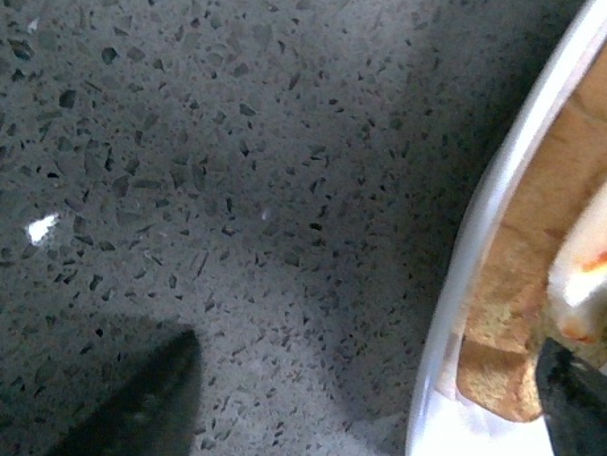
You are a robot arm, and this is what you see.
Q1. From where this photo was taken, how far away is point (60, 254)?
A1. 3.1 in

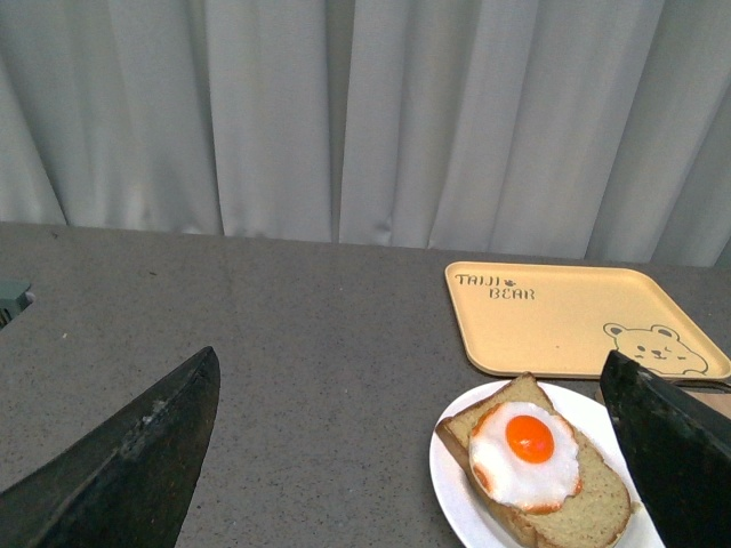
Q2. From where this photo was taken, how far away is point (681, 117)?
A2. 24.1 in

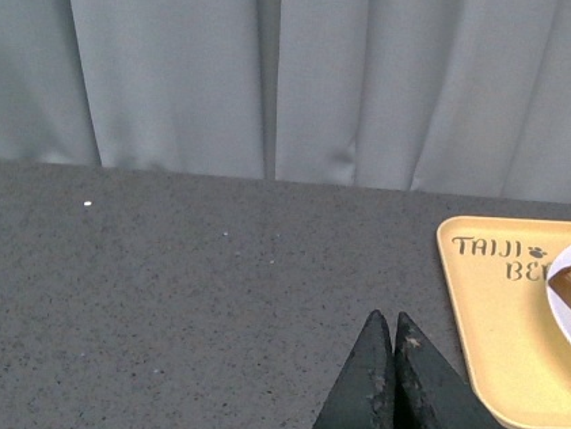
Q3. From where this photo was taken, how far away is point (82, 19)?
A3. 19.8 in

